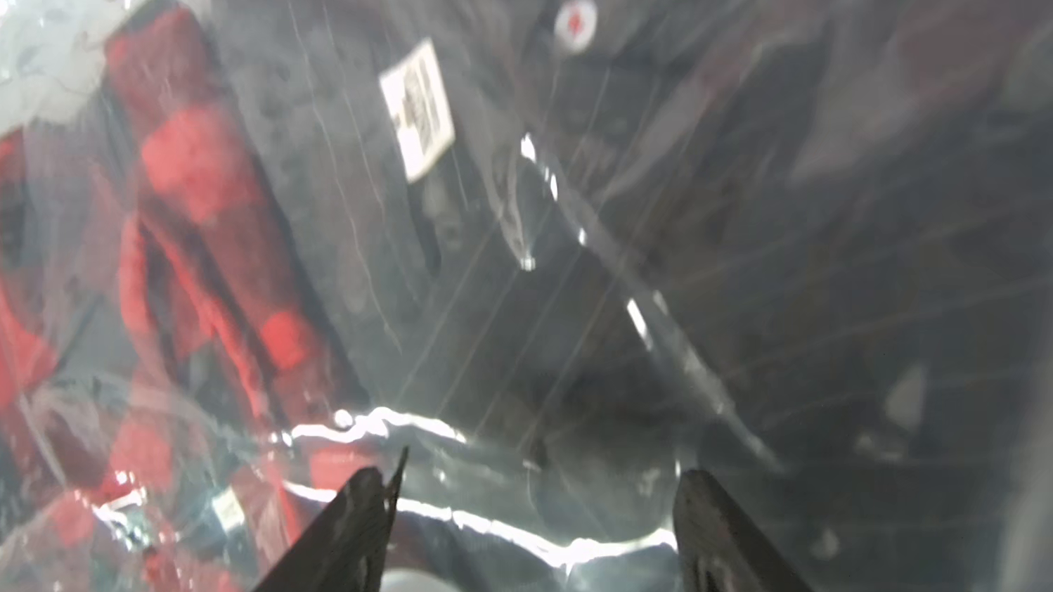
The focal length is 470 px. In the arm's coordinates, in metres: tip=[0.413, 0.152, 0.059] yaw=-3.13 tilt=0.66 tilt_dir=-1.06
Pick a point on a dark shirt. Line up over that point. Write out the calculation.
Dark shirt: pixel (738, 110)
Where the gripper would land: (587, 436)
Error right in the image ~ 0.043 m
Error up in the image ~ 0.084 m
Image right, in the arm's axes = (cos(yaw), sin(yaw)) = (cos(-3.13), sin(-3.13)) = (-1.000, -0.012)
Image up, in the arm's axes = (-sin(yaw), cos(yaw)) = (0.012, -1.000)
Move = error right * image right + error up * image up = 0.043 * (-1.000, -0.012) + 0.084 * (0.012, -1.000) = (-0.042, -0.085) m
Target = tip + move = (0.413, 0.152) + (-0.042, -0.085) = (0.371, 0.067) m
Distance to move = sqrt((-0.042)**2 + (-0.085)**2) = 0.095 m
Already lined up (within 0.02 m)? 0.095 >= 0.02, so no
